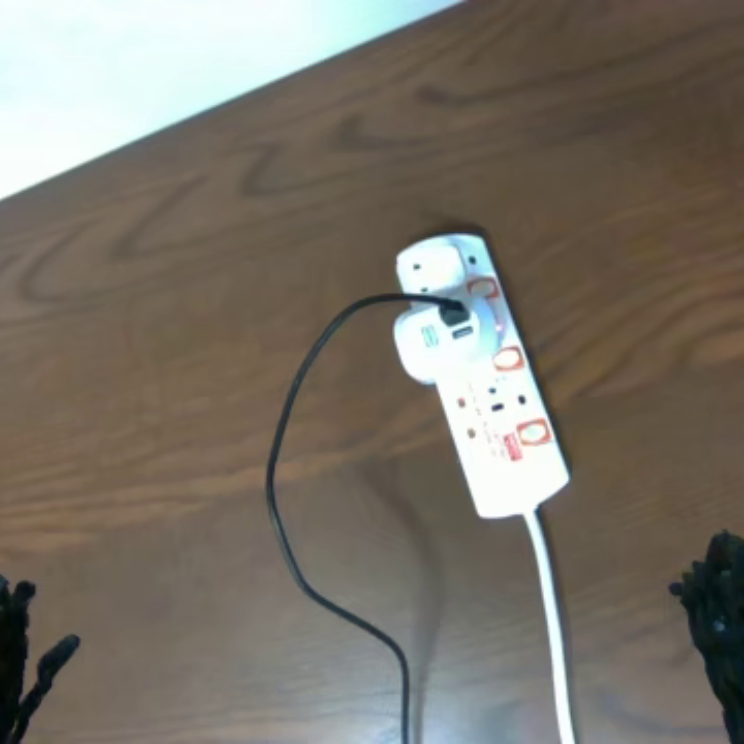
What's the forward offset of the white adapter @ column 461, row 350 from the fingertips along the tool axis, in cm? 34.5 cm
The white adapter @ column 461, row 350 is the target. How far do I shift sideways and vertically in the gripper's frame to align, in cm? right by 8.3 cm, down by 10.5 cm
